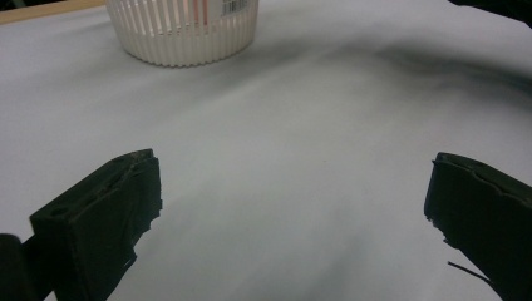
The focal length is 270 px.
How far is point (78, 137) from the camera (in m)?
0.193
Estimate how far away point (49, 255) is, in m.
0.054
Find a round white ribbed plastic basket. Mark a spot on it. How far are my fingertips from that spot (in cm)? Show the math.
Where the fingertips would meet: pixel (289, 168), depth ≈ 11.4 cm
Round white ribbed plastic basket: pixel (175, 33), depth ≈ 23.5 cm
Forward = object depth - fingertip depth = 23.5 - 11.4 = 12.1 cm
Right of the fingertips ≈ -8.9 cm
Down from the fingertips ≈ -11.0 cm
Total distance = √(forward² + right² + down²) = √(12.1² + (-8.9)² + (-11.0)²) = 18.6 cm
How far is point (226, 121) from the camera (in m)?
0.219
